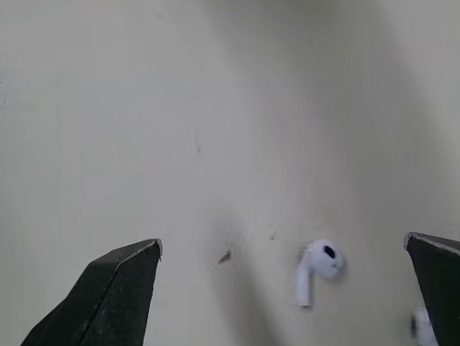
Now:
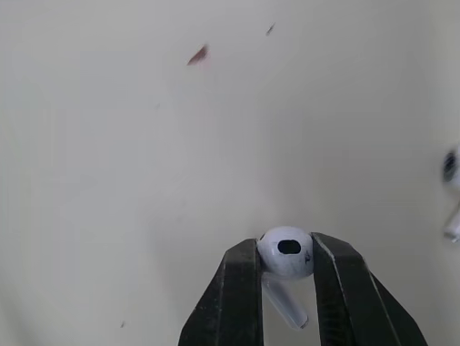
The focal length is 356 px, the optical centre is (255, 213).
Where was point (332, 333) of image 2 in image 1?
on the gripper
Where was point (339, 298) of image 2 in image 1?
on the gripper
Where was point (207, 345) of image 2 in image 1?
on the gripper
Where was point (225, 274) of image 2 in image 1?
on the gripper
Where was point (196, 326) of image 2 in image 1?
on the gripper
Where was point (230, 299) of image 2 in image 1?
on the gripper
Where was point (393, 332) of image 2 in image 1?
on the gripper
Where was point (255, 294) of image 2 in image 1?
on the gripper
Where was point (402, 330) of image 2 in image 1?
on the gripper
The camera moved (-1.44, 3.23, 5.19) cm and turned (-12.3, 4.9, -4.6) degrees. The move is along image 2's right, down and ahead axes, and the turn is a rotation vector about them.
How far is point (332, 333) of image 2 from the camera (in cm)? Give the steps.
In image 1: it moves with the camera, so can't triangulate
Depth by eye ≈ 7.3 cm
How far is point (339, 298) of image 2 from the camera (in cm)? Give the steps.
In image 1: it moves with the camera, so can't triangulate
Depth by eye ≈ 7.1 cm
